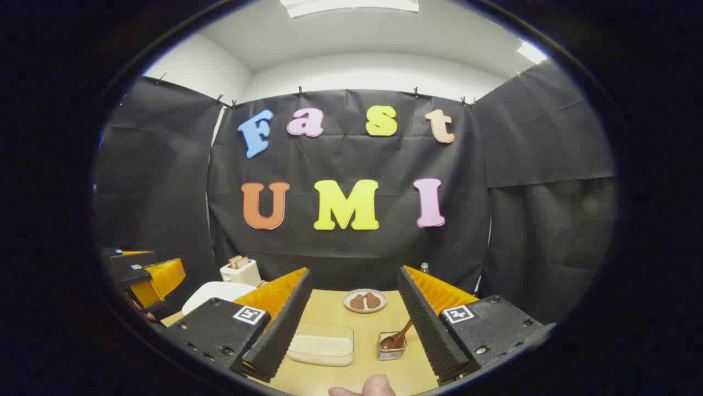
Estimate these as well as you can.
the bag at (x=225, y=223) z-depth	Not in view.
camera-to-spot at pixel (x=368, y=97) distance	107.3 centimetres.
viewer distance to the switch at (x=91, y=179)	Not in frame.
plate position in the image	(x=365, y=301)
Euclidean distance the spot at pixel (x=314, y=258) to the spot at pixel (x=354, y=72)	184.6 centimetres.
